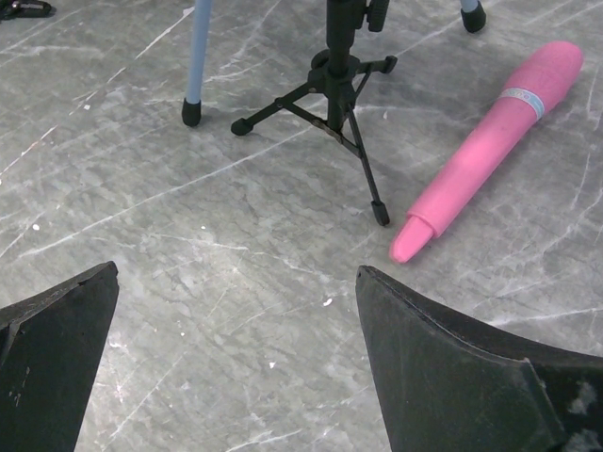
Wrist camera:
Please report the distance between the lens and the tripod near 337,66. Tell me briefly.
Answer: 11.3 inches or so.
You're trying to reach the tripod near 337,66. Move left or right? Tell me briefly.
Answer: Right, that's it.
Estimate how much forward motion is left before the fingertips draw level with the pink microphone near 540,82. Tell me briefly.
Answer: 8.7 inches more.
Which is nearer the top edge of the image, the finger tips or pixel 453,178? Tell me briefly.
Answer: Pixel 453,178 is nearer the top of the image than the finger tips.
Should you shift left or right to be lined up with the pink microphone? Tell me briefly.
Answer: That's right.
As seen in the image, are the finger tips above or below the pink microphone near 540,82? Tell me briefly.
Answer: In the image, the finger tips are below the pink microphone near 540,82.
